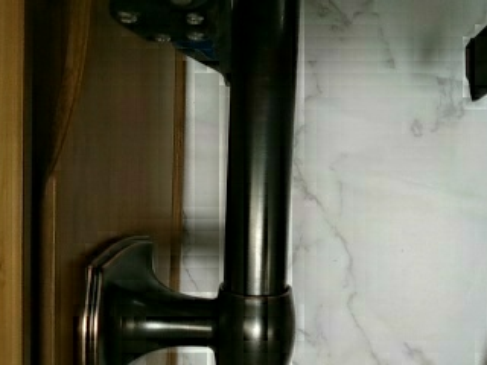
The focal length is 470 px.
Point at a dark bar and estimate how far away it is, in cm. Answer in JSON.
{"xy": [264, 19], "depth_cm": 14.3}
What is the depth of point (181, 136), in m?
0.230
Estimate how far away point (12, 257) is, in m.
0.114
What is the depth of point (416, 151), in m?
0.218
